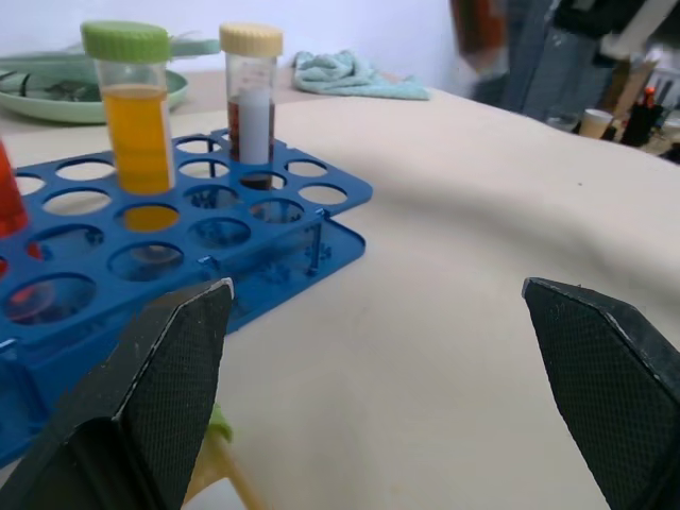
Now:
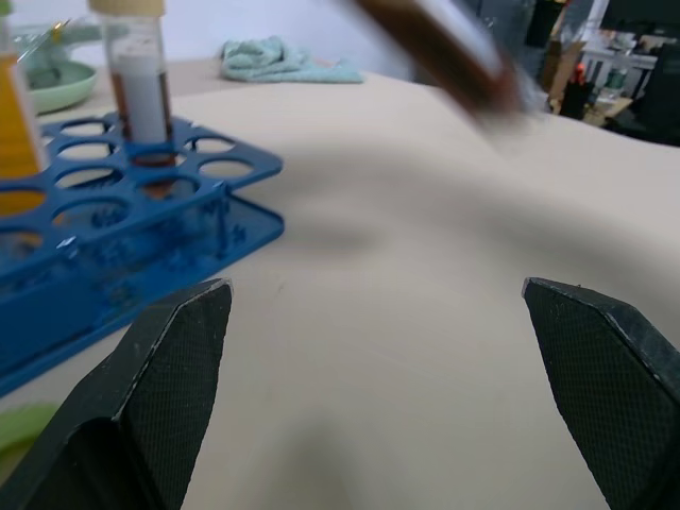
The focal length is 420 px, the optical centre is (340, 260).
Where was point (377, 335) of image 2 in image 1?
[456, 361]
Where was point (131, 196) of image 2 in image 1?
[249, 218]
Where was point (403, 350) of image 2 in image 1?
[480, 378]
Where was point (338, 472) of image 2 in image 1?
[428, 483]
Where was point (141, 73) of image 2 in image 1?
[256, 104]
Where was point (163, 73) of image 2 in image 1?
[273, 104]
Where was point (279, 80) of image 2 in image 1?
[349, 93]
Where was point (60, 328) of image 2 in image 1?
hidden
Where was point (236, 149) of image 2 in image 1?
[329, 174]
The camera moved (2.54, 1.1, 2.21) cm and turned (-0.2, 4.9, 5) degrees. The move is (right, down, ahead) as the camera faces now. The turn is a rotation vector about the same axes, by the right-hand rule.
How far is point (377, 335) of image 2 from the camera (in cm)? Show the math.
Same point in image 1: (456, 361)
Lens distortion: small
With the camera's turn undone = (456, 361) rotated by (0.2, -4.9, -5) degrees = (426, 349)
Parallax in x = 426 - 377 = 49 px
Pixels from centre = 426 - 340 = 86 px
Depth = (focal length · move right - pixels from centre · move ahead) / parallax = (420 · 2.54 - 86 · 2.21) / 49 = (1066.8 - 190.06) / 49 = 876.74 / 49 = 17.9 cm
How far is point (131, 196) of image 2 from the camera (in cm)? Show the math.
Same point in image 1: (249, 218)
Lens distortion: small
With the camera's turn undone = (249, 218) rotated by (0.2, -4.9, -5) degrees = (207, 225)
Parallax in x = 207 - 131 = 76 px
Pixels from centre = 207 - 340 = -133 px
Depth = (focal length · move right - pixels from centre · move ahead) / parallax = (420 · 2.54 - (-133) · 2.21) / 76 = (1066.8 - (-293.93)) / 76 = 1360.73 / 76 = 17.9 cm
